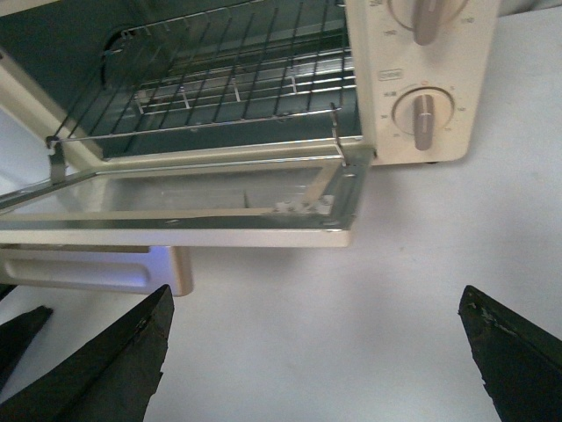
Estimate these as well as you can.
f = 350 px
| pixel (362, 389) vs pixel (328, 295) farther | Pixel (328, 295). |
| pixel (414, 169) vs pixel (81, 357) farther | Pixel (414, 169). |
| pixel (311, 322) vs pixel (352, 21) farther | Pixel (311, 322). |
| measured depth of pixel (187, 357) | 0.258 m. |
